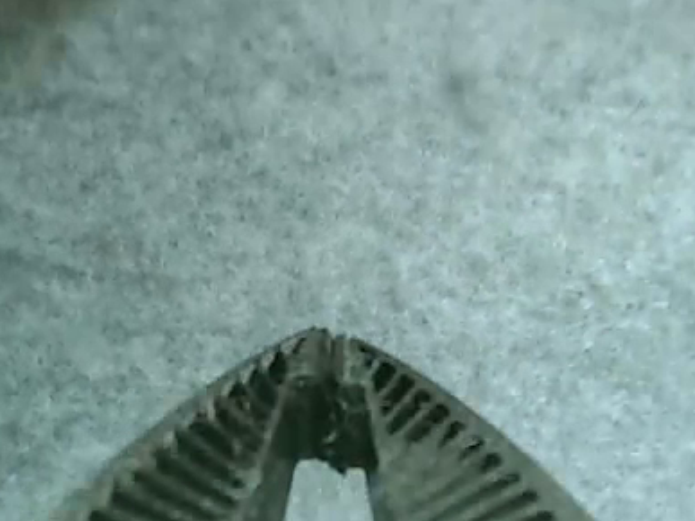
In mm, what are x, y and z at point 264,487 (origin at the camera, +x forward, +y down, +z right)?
(98, 27, -10)

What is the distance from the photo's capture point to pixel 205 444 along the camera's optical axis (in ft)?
0.324

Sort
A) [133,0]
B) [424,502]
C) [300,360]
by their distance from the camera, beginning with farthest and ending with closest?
[133,0]
[300,360]
[424,502]

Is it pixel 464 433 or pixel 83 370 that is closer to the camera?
pixel 464 433

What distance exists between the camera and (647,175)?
0.241 meters

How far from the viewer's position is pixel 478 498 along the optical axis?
92 mm

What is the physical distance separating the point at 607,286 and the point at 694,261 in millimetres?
32

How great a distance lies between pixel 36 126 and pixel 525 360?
13.6cm

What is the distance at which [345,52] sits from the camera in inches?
8.88

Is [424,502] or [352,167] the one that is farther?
[352,167]

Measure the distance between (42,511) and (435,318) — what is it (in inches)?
3.91

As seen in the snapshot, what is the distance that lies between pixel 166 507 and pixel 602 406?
155 millimetres

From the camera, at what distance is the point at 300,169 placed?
0.212 metres

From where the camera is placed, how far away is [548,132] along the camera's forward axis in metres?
0.236

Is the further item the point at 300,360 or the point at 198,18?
the point at 198,18

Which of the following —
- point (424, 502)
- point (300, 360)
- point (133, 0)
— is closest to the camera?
point (424, 502)

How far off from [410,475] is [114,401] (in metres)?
0.107

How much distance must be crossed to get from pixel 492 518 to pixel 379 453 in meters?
0.017

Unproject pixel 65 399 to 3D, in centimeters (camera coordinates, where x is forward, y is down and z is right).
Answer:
(18.4, 3.0, -6.1)

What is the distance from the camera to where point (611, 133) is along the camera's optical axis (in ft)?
0.792

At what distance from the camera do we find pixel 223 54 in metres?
0.216

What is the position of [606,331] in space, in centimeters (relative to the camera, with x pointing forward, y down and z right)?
(22.3, 2.0, 7.1)

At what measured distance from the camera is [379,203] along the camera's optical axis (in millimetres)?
215
